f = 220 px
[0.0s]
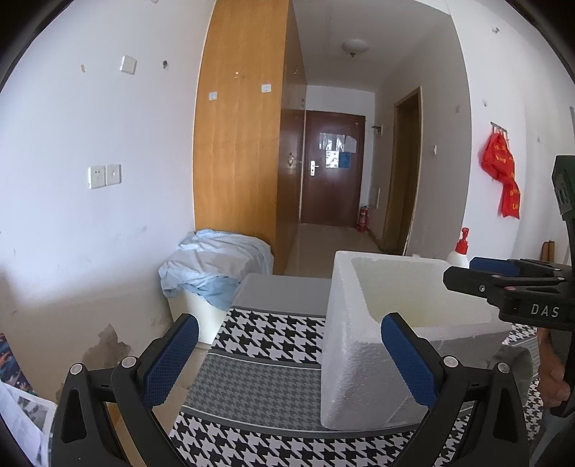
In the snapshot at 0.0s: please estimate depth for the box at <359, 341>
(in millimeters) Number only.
135
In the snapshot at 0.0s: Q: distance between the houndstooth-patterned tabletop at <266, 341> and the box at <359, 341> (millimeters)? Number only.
240
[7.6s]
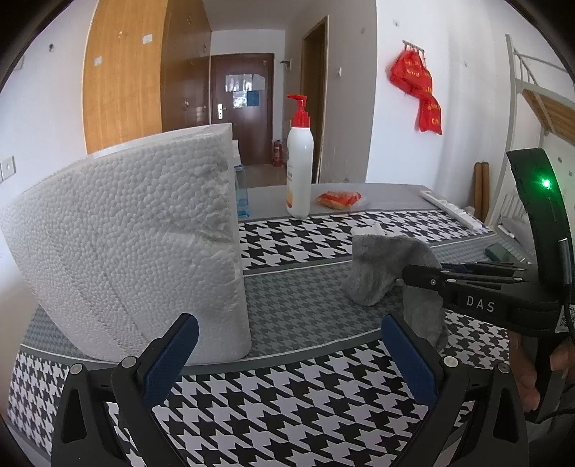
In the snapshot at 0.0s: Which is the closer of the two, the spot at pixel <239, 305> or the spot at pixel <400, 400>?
spot at pixel <400, 400>
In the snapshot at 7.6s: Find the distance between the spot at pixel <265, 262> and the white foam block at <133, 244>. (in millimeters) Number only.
187
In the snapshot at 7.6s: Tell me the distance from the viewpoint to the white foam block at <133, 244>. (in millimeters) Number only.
83
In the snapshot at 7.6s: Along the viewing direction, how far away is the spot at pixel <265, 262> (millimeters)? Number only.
265
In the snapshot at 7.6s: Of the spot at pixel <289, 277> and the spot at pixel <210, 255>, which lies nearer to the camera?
spot at pixel <210, 255>
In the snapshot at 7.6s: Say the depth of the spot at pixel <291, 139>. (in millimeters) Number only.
297
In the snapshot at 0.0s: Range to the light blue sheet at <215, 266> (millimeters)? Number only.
1087
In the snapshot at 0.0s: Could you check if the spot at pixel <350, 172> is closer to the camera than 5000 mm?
Yes
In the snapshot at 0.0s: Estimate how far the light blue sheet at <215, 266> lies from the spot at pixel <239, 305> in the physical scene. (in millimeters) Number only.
715
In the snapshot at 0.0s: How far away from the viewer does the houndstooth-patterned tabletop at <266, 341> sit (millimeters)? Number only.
341
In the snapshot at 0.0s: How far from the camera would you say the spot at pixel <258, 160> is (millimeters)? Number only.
1263
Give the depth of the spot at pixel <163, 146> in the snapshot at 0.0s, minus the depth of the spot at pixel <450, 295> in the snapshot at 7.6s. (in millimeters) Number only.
857
